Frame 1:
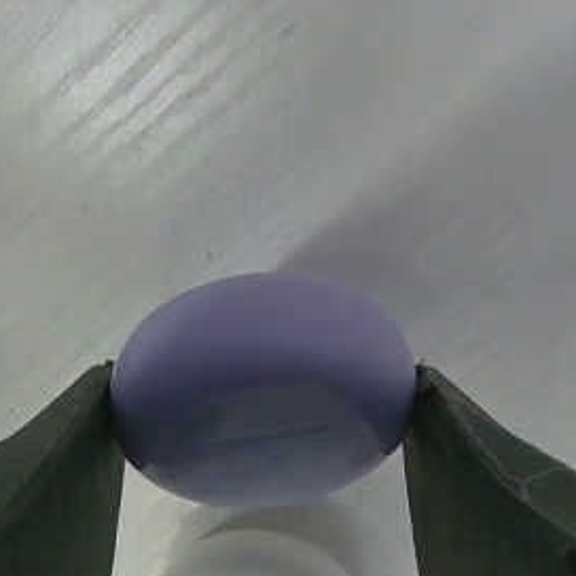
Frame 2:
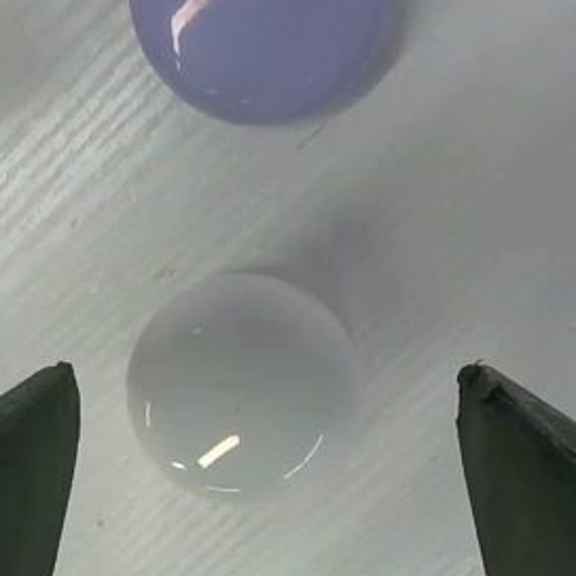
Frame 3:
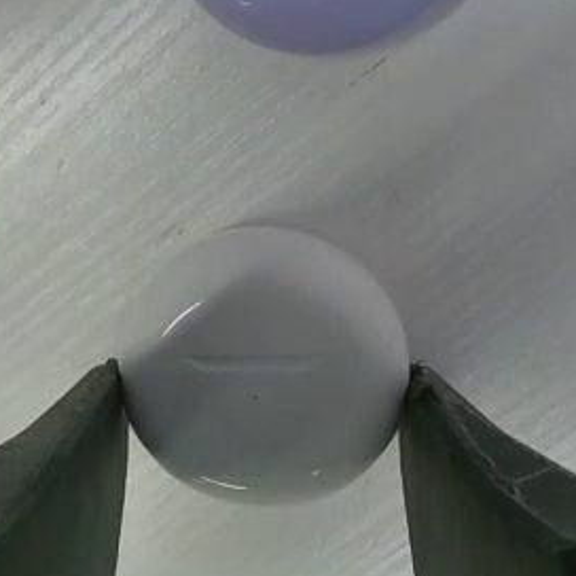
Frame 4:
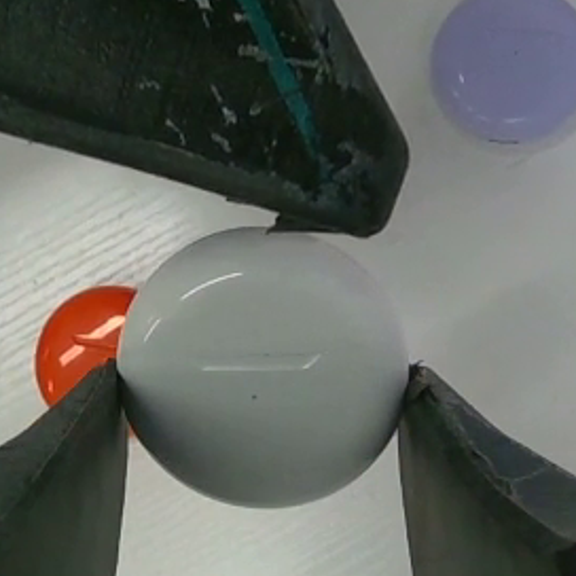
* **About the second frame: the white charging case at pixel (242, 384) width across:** 2.0 inches
